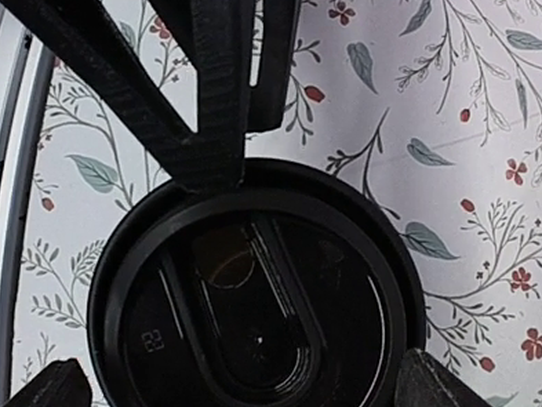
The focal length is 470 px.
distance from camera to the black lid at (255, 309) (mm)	107
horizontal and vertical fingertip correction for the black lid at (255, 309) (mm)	4 to the right, 6 up
